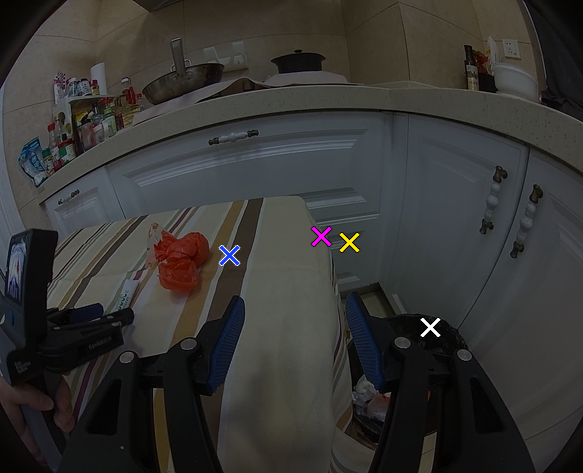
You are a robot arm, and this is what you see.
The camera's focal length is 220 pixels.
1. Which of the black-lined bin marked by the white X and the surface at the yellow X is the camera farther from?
the surface at the yellow X
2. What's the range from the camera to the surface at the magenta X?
30.8 cm
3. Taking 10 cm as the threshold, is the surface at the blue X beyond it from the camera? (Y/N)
Y
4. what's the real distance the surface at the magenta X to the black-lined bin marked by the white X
33.0 cm
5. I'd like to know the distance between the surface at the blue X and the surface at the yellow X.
50.7 cm
